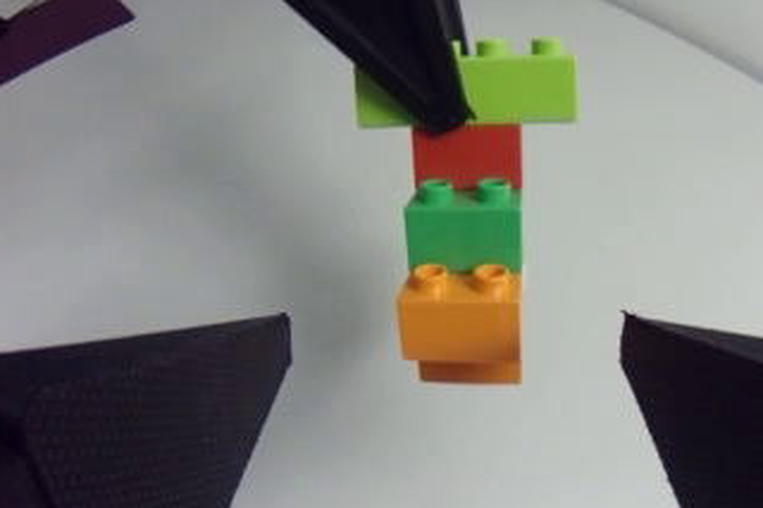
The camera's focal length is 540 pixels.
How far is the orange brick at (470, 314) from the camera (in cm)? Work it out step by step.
True size ≈ 2.9 cm
Opposite edges: (399, 314), (518, 314)
Size in pixels = 518 - 399 = 119 px
Depth = focal length × true size / size in pixels = 540 × 2.9 / 119 = 13.2 cm
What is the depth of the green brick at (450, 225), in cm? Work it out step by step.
True size ≈ 3.0 cm
Opposite edges: (406, 225), (520, 225)
Size in pixels = 520 - 406 = 114 px
Depth = focal length × true size / size in pixels = 540 × 3.0 / 114 = 14.2 cm
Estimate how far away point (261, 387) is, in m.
0.10
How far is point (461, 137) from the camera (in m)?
0.15
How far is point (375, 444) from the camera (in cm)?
26.4
